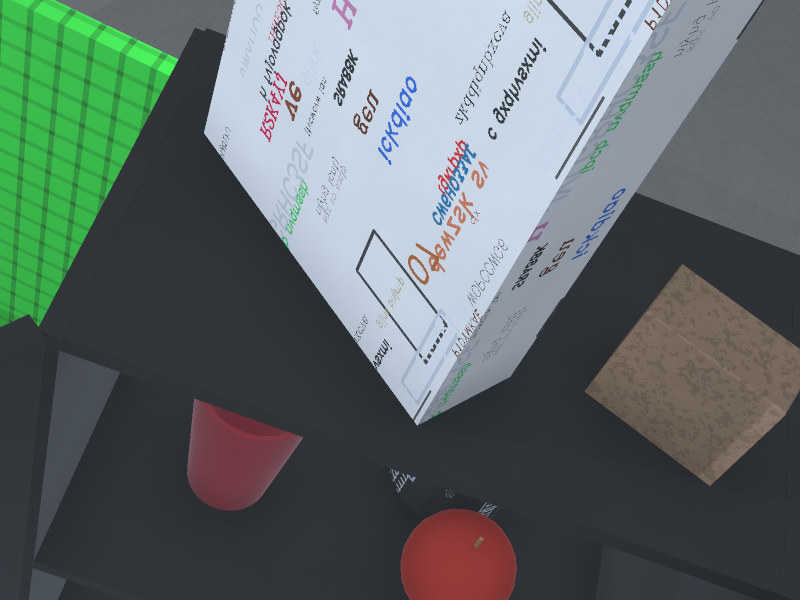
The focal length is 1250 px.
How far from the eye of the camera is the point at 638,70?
0.389 m

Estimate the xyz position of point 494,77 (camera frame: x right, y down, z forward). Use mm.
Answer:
(33, -78, 436)

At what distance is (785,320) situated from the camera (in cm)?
66.7

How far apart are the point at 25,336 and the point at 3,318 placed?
812 mm

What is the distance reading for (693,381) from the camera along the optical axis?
1.822ft

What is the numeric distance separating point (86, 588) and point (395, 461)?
51.0 cm

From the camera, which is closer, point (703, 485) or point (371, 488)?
point (703, 485)

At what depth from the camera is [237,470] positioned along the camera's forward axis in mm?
724

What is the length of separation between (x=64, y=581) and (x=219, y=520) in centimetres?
25.2

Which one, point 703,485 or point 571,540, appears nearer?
point 703,485

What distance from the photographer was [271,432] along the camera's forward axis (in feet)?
2.570

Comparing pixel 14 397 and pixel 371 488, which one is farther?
pixel 371 488

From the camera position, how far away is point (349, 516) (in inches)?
31.56

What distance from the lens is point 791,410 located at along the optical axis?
631 millimetres

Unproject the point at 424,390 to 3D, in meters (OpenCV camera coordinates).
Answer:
(0.011, 0.040, 0.547)

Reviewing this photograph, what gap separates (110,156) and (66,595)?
1.186 feet

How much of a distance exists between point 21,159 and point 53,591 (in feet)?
1.298

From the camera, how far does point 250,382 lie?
55.2 cm

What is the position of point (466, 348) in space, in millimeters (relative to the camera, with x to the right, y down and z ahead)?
(27, 20, 514)

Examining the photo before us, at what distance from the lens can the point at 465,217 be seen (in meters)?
0.479

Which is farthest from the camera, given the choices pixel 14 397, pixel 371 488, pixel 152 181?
pixel 371 488

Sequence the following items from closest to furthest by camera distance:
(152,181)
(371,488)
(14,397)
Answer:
1. (14,397)
2. (152,181)
3. (371,488)

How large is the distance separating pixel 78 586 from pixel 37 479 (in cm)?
36.0
